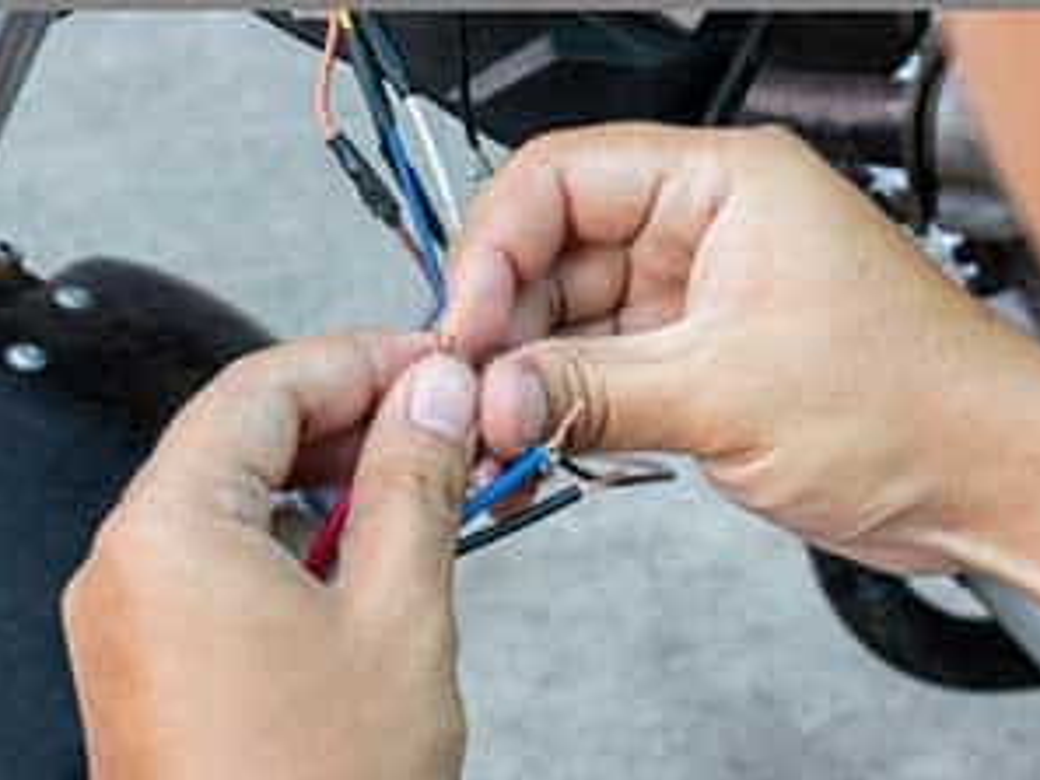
Q: Jaw opening for the white wire at (432, 162)?
A: 0.3 centimetres
Q: please estimate depth for the white wire at (432, 162)
A: 113.8 centimetres
